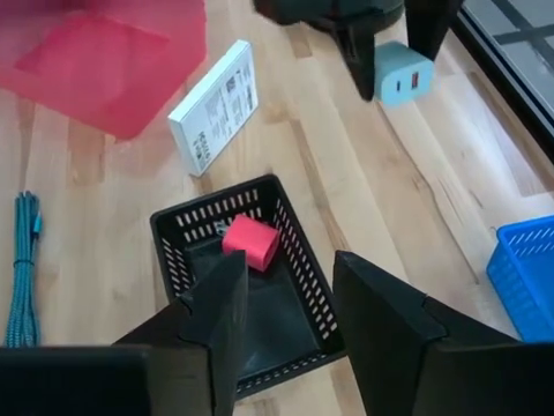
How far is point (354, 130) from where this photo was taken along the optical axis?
0.42 meters

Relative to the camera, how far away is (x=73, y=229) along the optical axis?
1.203 ft

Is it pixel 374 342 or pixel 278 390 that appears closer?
pixel 374 342

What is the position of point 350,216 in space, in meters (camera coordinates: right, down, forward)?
(0.071, 0.008, 0.367)

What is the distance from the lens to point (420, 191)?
37.9 cm

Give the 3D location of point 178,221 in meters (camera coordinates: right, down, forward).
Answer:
(-0.086, 0.012, 0.325)

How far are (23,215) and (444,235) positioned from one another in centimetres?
40.5

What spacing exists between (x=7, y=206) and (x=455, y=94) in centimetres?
51.1

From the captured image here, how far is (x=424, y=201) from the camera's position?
374 mm

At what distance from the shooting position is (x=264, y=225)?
0.33m

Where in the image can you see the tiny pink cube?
(248, 240)

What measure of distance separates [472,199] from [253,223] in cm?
21.7

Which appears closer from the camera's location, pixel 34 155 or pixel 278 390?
pixel 278 390

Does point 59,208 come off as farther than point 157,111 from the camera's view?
No

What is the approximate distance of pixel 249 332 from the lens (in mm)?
313

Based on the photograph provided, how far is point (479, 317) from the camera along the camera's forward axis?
1.044 feet

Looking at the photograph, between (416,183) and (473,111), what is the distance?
124mm

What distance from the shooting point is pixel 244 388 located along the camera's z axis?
26.8 cm
